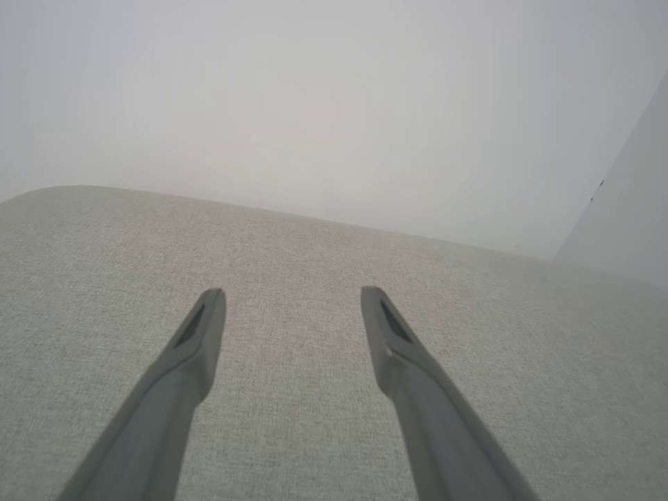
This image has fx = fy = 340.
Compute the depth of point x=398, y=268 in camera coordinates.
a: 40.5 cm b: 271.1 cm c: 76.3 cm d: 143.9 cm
a
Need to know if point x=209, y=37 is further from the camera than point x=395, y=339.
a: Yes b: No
a
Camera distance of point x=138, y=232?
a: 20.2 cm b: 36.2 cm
b
